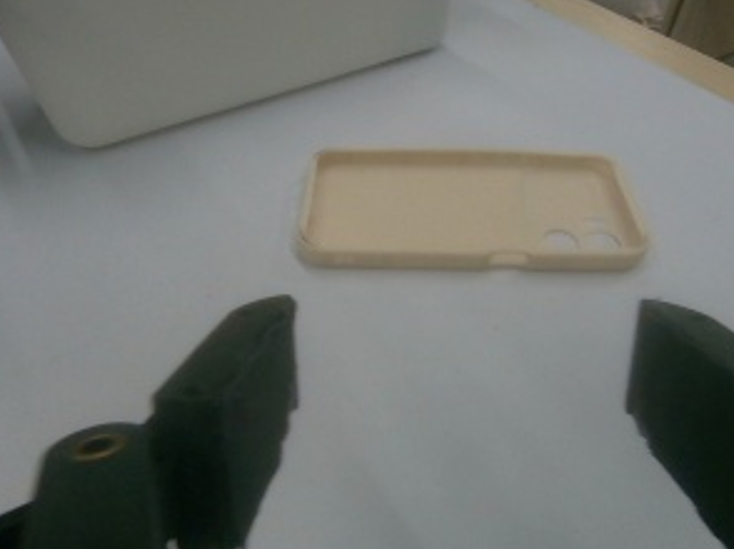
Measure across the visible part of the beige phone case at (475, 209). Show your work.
Real size ≈ 16.8 cm
Edges: (303, 209), (635, 209)
Size in the image = 635 - 303 = 332 px
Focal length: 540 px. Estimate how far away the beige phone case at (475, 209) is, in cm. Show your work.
Depth = focal length * real size / size in the image = 540 * 16.8 / 332 = 27.3 cm
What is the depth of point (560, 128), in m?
0.336
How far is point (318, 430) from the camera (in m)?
0.200
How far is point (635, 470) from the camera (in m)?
0.195
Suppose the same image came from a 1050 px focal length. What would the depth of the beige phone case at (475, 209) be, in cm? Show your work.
Depth = focal length * real size / size in the image = 1050 * 16.8 / 332 = 53.1 cm
